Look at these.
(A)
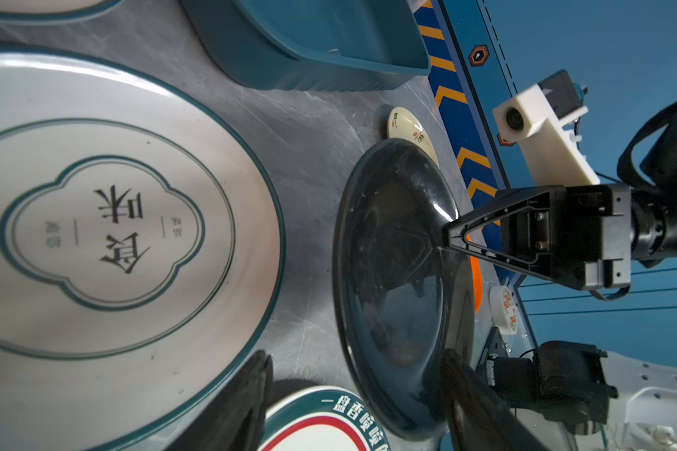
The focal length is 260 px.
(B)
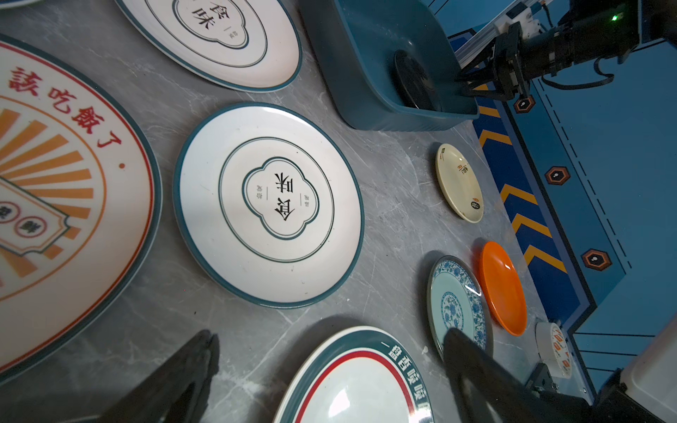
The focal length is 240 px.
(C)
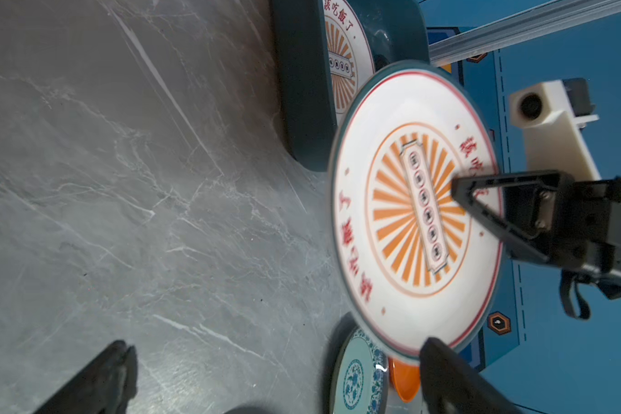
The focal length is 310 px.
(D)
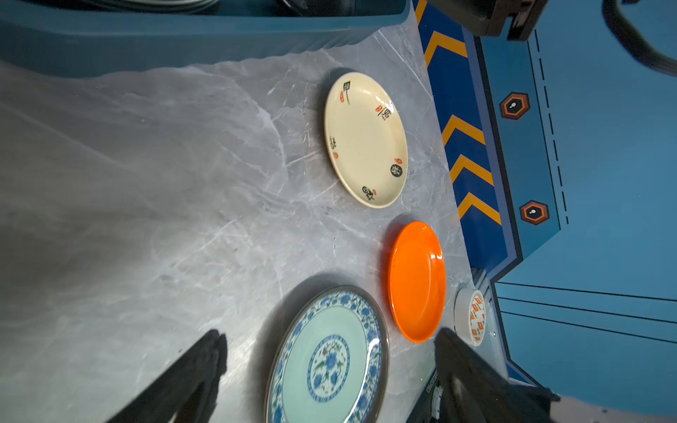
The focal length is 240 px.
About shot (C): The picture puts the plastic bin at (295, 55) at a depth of 30.3 cm.
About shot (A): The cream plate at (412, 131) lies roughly 41.6 cm from the fingertips.
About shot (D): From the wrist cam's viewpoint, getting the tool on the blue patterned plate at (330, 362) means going down.
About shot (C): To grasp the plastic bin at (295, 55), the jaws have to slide right.
